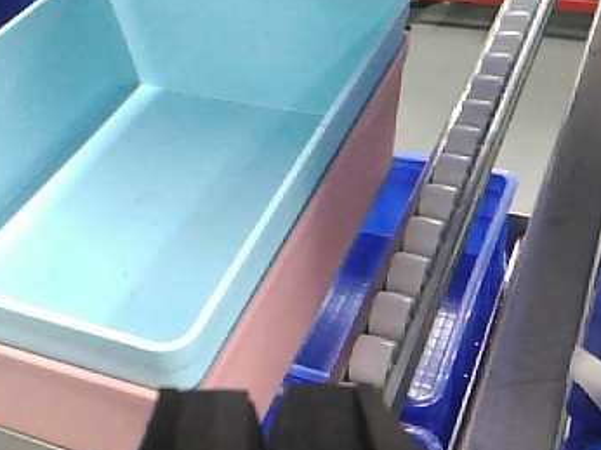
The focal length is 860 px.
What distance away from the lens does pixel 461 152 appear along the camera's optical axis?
0.610 m

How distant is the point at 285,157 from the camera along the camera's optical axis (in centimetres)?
58.1

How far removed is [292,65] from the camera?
1.954 ft

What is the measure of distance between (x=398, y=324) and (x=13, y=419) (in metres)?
0.219

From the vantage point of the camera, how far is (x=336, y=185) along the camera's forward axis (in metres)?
0.480

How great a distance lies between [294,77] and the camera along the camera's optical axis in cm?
60.2

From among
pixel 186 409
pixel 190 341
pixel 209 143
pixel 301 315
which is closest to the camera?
pixel 186 409

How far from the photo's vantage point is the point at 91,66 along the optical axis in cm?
61.6

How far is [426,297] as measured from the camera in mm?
528

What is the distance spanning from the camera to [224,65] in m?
0.616

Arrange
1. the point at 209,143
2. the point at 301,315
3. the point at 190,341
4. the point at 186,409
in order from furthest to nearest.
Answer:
the point at 209,143 → the point at 301,315 → the point at 190,341 → the point at 186,409

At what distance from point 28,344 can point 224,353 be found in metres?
0.086

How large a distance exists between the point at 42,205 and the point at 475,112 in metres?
0.318

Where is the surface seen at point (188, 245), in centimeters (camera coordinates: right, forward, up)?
(-6.9, 52.7, -1.3)

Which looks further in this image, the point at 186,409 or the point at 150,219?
the point at 150,219

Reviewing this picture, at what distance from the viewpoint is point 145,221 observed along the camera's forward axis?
0.547 m

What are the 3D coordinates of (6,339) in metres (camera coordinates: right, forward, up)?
(-0.131, 0.377, -0.051)

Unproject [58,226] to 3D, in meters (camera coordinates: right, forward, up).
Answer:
(-0.156, 0.548, -0.001)

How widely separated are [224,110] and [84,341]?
305 mm

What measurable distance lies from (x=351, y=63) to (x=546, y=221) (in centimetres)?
16.5

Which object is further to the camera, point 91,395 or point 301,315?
point 301,315

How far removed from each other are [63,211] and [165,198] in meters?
0.068

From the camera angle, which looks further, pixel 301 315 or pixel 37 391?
pixel 301 315
